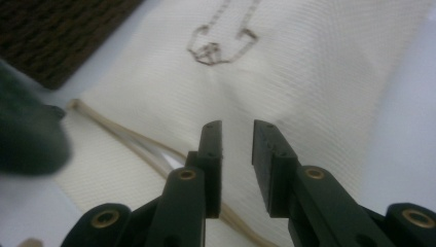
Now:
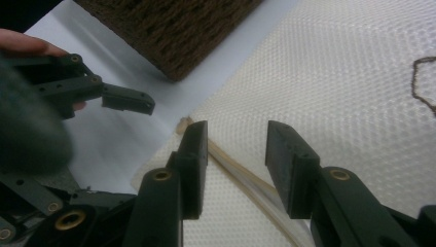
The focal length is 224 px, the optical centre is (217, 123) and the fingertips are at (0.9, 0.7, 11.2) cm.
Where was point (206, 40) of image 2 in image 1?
[73, 53]
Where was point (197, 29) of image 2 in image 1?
[59, 44]
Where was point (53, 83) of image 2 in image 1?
out of view
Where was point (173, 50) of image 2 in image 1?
[38, 62]
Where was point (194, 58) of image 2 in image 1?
[64, 68]
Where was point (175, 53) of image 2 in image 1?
[41, 64]
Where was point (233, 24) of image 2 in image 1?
[97, 38]
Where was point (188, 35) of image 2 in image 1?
[50, 49]
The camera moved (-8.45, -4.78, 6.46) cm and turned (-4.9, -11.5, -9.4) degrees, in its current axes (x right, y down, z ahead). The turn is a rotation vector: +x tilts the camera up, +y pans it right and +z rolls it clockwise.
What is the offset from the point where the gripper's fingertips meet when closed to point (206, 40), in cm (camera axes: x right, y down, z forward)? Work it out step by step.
In image 1: (73, 53)
Lens distortion: small
Corrected for the turn = (73, 53) rotated by (4.9, 11.5, 9.4) degrees = (140, 21)
Parallax in x = 140 - 206 = -66 px
Pixels from centre = 140 - 217 = -77 px
Depth = (focal length · move right - pixels from centre · move ahead) / parallax = (224 · (-8.45) - (-77) · 6.46) / (-66) = (-1892.8 - (-497.42)) / (-66) = -1395.38 / (-66) = 21.1 cm
Right of the camera = (x - centre x) · depth / focal length = (206 - 217) · 21.1 / 224 = -1.0 cm
Down from the camera = (y - centre y) · depth / focal length = (40 - 123) · 21.1 / 224 = -7.8 cm
Offset = (right, down, depth) - fingertips = (-1.0, -7.8, 21.1) - (0.9, 0.7, 11.2) = (-1.9, -8.5, 9.9) cm
Would closing now pinch that exact spot? no
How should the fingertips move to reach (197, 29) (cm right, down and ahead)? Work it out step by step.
In image 1: (59, 44)
Lens distortion: small
Corrected for the turn = (59, 44) rotated by (4.9, 11.5, 9.4) degrees = (129, 12)
Parallax in x = 129 - 197 = -68 px
Pixels from centre = 129 - 217 = -88 px
Depth = (focal length · move right - pixels from centre · move ahead) / parallax = (224 · (-8.45) - (-88) · 6.46) / (-68) = (-1892.8 - (-568.48)) / (-68) = -1324.32 / (-68) = 19.5 cm
Right of the camera = (x - centre x) · depth / focal length = (197 - 217) · 19.5 / 224 = -1.7 cm
Down from the camera = (y - centre y) · depth / focal length = (29 - 123) · 19.5 / 224 = -8.2 cm
Offset = (right, down, depth) - fingertips = (-1.7, -8.2, 19.5) - (0.9, 0.7, 11.2) = (-2.6, -8.9, 8.3) cm
Would closing now pinch that exact spot? no
